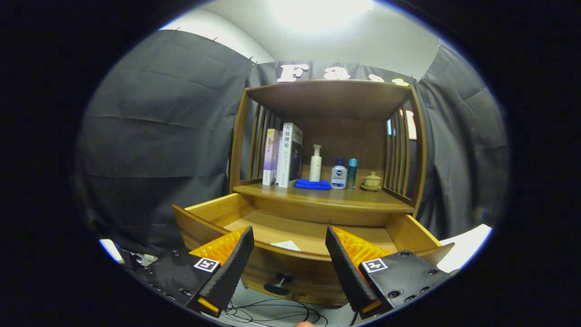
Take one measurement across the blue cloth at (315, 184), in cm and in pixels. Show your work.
Real size ≈ 12.9 cm
Edges: (295, 183), (330, 185)
Apparent size = √((330 - 295)² + (185 - 183)²) = 35 px
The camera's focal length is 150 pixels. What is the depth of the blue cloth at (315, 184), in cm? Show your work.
Distance from the camera = focal length · real size / apparent size = 150 · 12.9 / 35 = 55.3 cm
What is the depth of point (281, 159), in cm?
53.1
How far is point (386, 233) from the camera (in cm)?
35.2
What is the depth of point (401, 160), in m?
0.408
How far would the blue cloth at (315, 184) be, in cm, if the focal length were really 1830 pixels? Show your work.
Distance from the camera = focal length · real size / apparent size = 1830 · 12.9 / 35 = 674.5 cm
